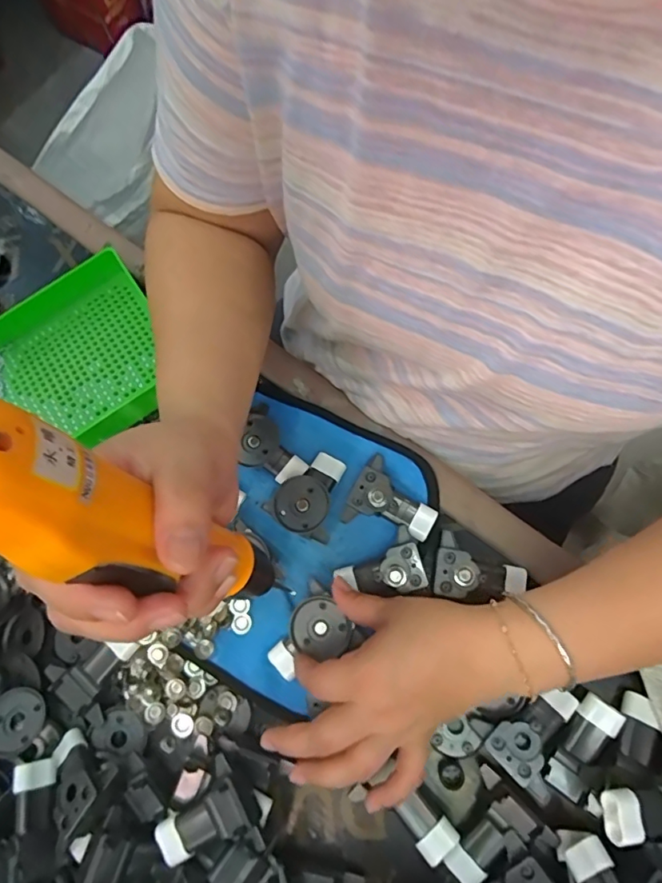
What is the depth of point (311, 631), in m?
0.355
